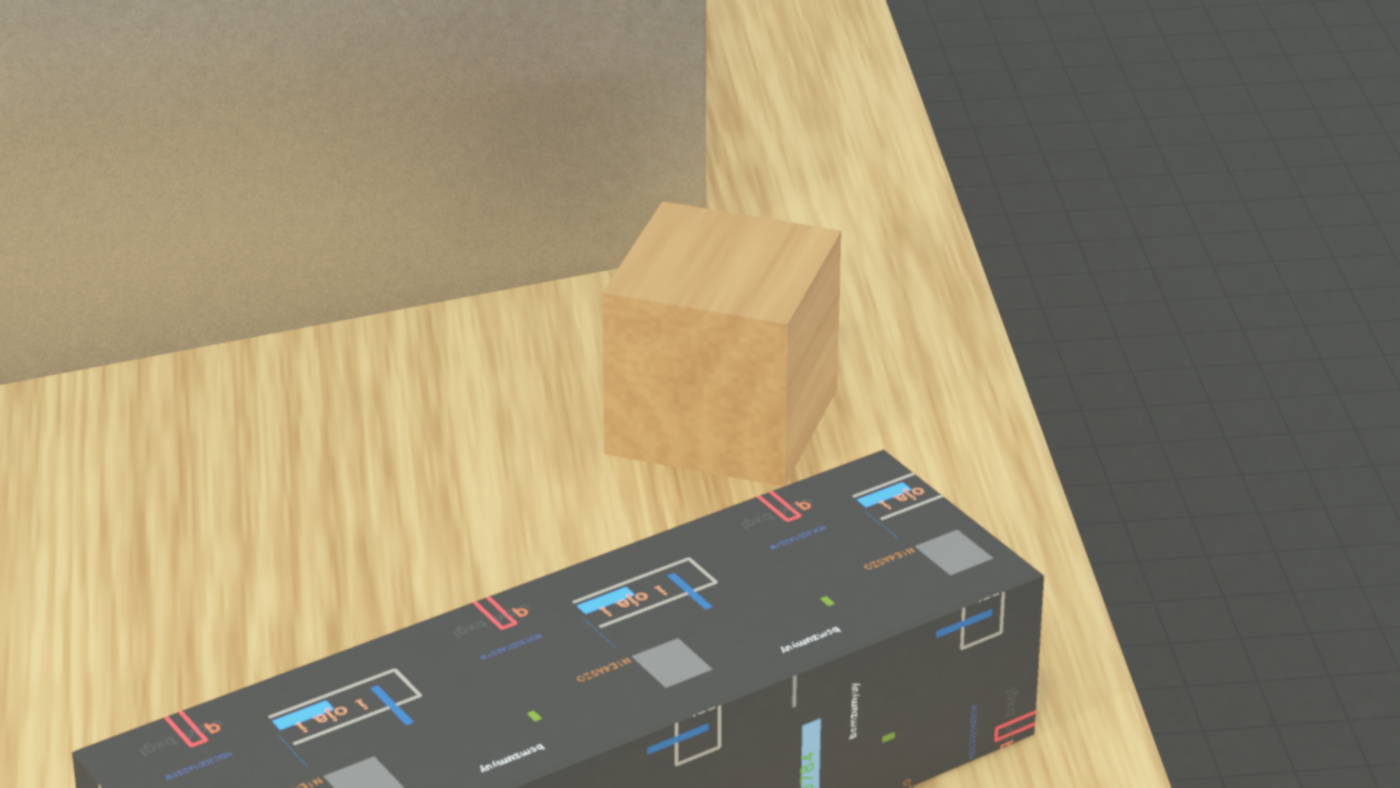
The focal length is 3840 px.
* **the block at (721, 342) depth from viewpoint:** 0.804m.
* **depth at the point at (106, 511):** 0.809m.
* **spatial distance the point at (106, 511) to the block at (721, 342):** 0.135m.
